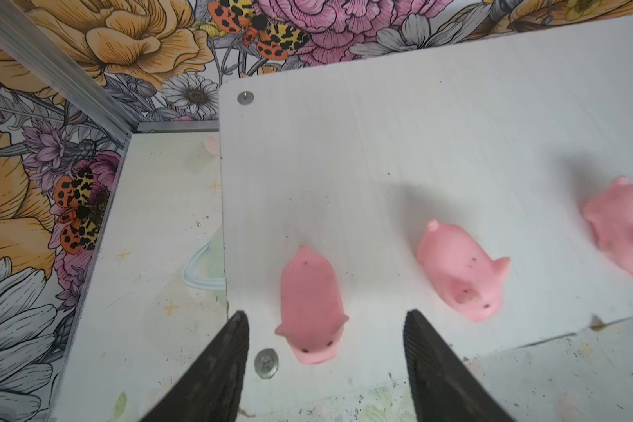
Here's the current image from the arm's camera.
how far away is the end pig at [309, 298] from the corner screw at [266, 360]
(Unit: cm)
4.4 centimetres.
How wide does the hand have to open to take the end pig (cm)?
2.9 centimetres.
From this vantage point, how far off is the corner screw (cm)?
13.3 centimetres.
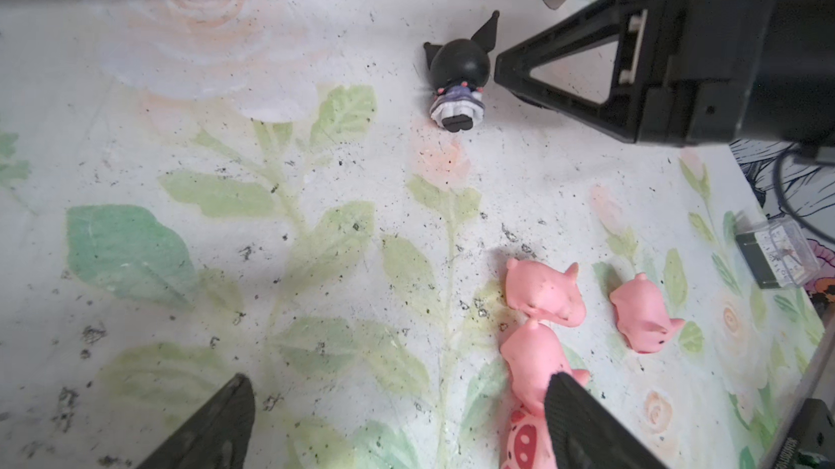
From this vantage point, how far off is the pigs (cm)?
18.0 centimetres.
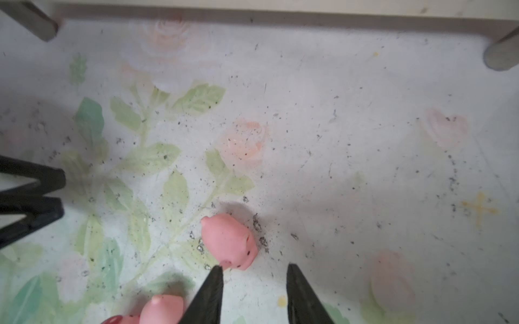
From this vantage point, how far off is the lone pig (cm)?
13.5 centimetres.
